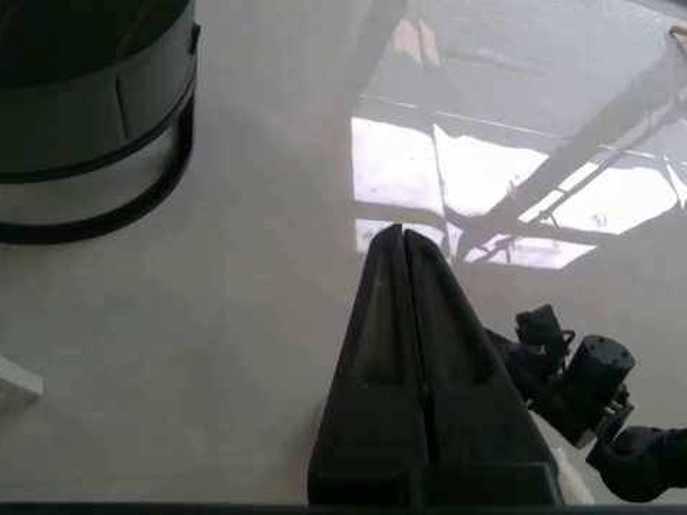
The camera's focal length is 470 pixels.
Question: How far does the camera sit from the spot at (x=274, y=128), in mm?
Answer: The depth is 927 mm.

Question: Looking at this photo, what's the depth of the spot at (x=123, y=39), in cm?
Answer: I'd say 47 cm.

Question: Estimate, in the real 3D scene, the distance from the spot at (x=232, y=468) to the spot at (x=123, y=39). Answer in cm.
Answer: Straight line: 60 cm.

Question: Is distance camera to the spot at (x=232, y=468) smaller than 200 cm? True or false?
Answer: true

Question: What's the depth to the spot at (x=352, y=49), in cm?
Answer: 105 cm.

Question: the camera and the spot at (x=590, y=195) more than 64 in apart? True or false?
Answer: false

